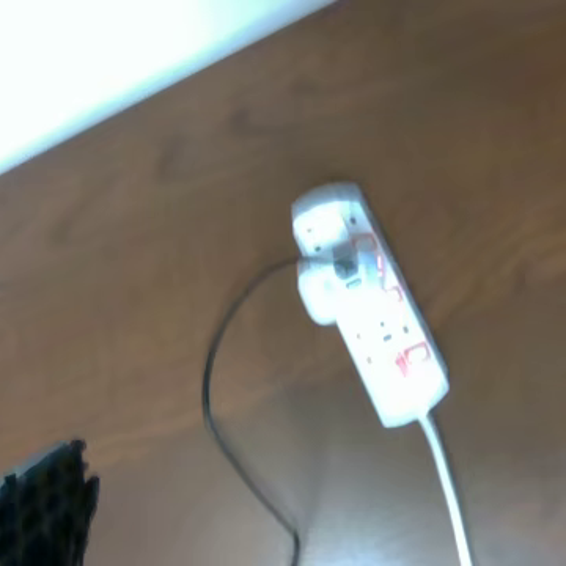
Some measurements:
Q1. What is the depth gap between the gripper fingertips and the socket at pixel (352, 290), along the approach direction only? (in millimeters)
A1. About 307 millimeters.

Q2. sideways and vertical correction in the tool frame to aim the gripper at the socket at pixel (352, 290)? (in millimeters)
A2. It's 25 millimeters right and 110 millimeters down.

